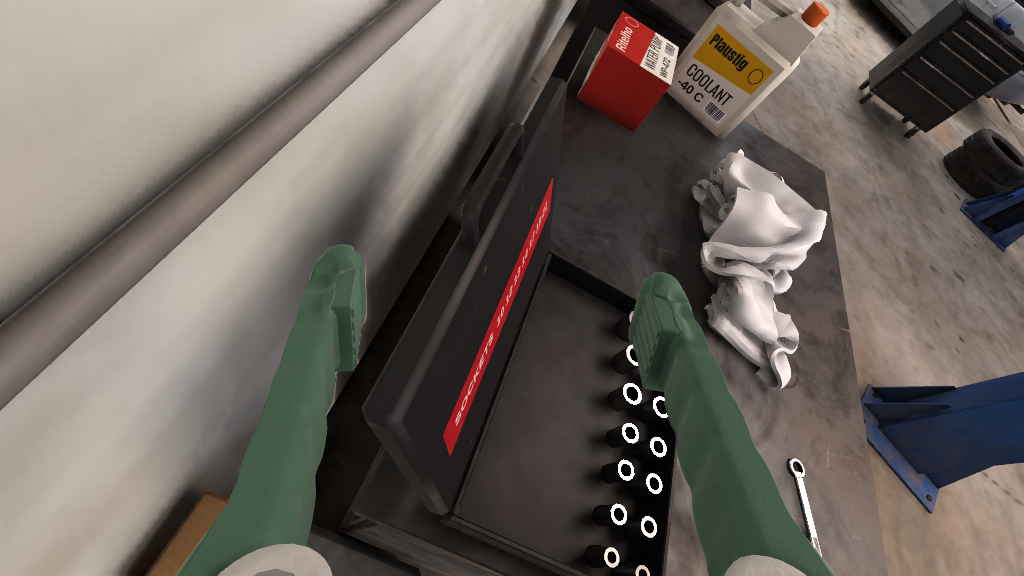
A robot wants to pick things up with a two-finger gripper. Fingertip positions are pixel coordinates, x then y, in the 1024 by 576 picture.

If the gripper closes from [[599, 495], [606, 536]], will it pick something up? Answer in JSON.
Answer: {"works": true}

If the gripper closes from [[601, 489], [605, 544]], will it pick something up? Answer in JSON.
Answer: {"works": true}

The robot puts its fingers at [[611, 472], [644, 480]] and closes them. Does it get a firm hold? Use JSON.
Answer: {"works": false, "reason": "finger_hits_object"}

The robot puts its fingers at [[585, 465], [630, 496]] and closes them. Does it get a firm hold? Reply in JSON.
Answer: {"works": false, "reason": "blocked"}

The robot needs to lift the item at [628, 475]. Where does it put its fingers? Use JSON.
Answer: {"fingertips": [[605, 455], [616, 493]]}

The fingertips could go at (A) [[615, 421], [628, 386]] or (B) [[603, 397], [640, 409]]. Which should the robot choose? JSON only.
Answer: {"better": "A", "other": "blocked"}

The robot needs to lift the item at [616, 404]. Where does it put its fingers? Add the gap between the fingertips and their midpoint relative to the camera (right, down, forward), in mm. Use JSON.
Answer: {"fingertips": [[609, 383], [626, 417]], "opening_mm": 47, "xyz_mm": [139, 148, 579]}

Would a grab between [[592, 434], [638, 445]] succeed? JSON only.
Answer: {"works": false, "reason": "blocked"}

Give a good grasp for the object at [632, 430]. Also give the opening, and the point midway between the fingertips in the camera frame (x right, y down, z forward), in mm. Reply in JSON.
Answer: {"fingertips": [[609, 420], [622, 455]], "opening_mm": 44, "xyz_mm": [130, 188, 551]}

